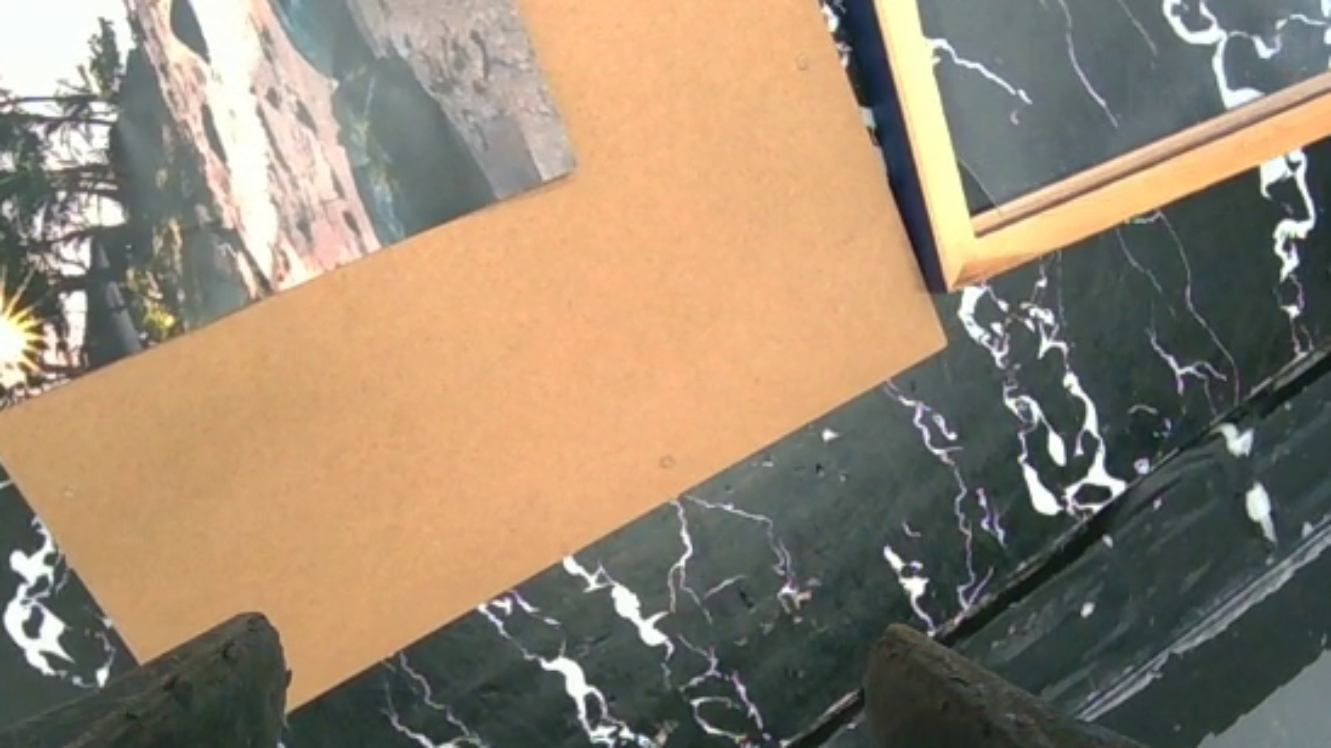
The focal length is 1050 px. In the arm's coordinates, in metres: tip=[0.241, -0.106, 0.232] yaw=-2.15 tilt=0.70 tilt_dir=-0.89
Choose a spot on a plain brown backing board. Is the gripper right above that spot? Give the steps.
Plain brown backing board: at (346, 460)
Going straight down, the gripper lands at: (419, 434)
Error right in the image ≈ -0.024 m
Error up in the image ≈ -0.007 m
Image right, in the arm's axes = (cos(yaw), sin(yaw)) = (cos(-2.15), sin(-2.15)) = (-0.547, -0.837)
Image up, in the arm's axes = (-sin(yaw), cos(yaw)) = (0.837, -0.547)
Move = error right × image right + error up × image up = -0.024 × (-0.547, -0.837) + (-0.007) × (0.837, -0.547) = (0.007, 0.024) m
Target = tip + move = (0.241, -0.106) + (0.007, 0.024) = (0.248, -0.082) m
Length of the move = √(0.007² + 0.024²) = 0.025 m
Lined up (within 0.02 m)? 0.025 ≥ 0.02, so no
